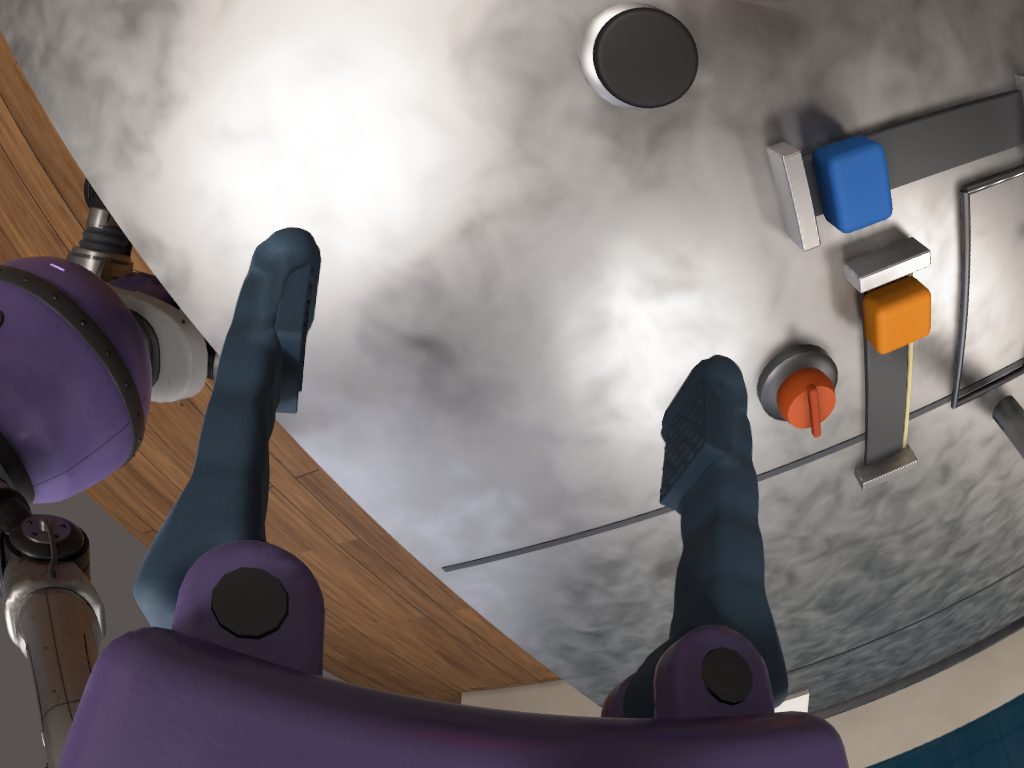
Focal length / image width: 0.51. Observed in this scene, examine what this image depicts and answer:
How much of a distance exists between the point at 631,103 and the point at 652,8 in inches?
2.27

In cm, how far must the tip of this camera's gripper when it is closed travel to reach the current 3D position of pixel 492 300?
26.3

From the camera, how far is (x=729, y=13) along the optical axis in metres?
0.253

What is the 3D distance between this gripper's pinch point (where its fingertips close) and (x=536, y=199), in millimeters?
238

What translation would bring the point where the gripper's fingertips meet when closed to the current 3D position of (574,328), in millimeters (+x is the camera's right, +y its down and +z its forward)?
(51, -31, 271)

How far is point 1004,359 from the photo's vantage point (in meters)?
0.399

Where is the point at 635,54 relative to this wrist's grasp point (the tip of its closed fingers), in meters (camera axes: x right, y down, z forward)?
(0.068, -0.166, 0.102)

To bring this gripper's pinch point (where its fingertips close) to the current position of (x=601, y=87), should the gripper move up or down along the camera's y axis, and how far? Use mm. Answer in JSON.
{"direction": "up", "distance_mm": 166}

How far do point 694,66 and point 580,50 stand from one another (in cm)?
6.9

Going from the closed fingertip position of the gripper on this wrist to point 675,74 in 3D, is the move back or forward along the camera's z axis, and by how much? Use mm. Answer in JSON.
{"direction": "forward", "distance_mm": 107}

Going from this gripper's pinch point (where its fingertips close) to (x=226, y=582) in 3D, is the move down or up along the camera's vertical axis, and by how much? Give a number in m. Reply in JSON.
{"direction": "down", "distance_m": 0.036}

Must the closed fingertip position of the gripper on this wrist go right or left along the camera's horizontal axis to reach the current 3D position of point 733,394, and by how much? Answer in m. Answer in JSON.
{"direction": "right", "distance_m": 0.058}

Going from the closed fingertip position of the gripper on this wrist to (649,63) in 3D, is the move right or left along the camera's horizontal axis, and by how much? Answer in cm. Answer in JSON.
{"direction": "right", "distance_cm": 7.6}

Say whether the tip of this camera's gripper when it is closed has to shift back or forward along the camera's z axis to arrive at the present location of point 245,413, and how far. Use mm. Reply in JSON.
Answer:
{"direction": "back", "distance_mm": 61}

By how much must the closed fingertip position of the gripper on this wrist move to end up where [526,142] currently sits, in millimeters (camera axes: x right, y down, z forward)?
(11, -147, 183)

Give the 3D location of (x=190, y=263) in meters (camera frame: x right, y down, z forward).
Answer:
(-0.273, -0.102, 0.374)

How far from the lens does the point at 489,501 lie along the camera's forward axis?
1.767 feet

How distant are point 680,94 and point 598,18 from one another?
6.8 centimetres

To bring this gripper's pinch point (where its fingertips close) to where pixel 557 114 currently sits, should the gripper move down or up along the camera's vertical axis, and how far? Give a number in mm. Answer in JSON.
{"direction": "up", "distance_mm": 162}

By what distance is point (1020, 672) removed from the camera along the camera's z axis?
1477 mm
